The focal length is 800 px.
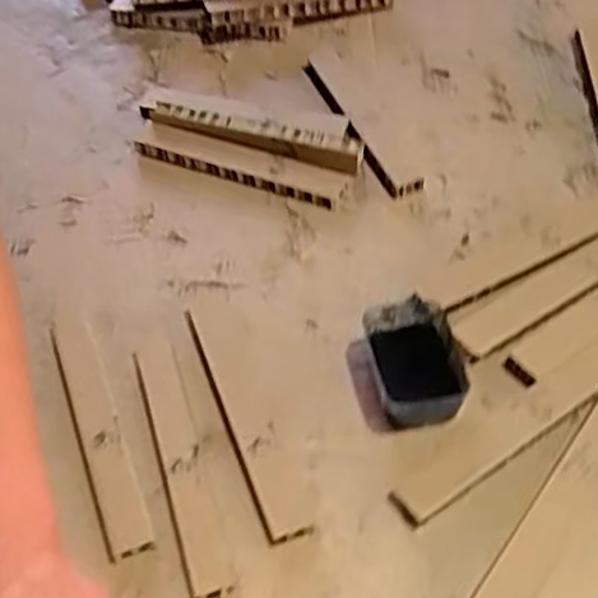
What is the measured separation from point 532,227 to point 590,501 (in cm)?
22.4

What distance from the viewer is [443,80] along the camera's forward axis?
75.9cm

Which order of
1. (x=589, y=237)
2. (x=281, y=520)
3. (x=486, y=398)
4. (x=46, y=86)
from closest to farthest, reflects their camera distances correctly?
1. (x=281, y=520)
2. (x=486, y=398)
3. (x=589, y=237)
4. (x=46, y=86)

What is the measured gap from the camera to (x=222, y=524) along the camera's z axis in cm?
50.4

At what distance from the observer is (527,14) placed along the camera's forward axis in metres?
0.824

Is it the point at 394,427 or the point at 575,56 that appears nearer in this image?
the point at 394,427

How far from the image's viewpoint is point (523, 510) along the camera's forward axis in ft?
1.684

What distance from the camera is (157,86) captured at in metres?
0.759

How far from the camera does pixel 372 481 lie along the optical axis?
528mm

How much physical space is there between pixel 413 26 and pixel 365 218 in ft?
0.797

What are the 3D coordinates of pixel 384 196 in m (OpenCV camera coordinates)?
(0.071, -0.086, 0.679)

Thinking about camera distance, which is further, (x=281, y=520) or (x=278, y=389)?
(x=278, y=389)

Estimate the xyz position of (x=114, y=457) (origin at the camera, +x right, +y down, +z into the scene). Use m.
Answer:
(-0.124, 0.106, 0.529)

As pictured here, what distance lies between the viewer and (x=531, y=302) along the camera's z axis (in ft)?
1.969

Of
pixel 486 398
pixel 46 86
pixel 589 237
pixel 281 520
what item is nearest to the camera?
pixel 281 520

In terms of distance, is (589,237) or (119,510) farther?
(589,237)

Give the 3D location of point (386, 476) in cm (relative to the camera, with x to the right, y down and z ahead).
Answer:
(5.7, 11.6, 53.0)

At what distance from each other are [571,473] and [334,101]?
0.378m

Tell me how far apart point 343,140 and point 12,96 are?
339 millimetres

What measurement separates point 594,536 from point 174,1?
60.4 cm

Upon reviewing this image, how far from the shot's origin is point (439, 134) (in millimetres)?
718

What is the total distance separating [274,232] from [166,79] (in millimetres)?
217

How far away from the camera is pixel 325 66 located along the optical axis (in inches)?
29.68
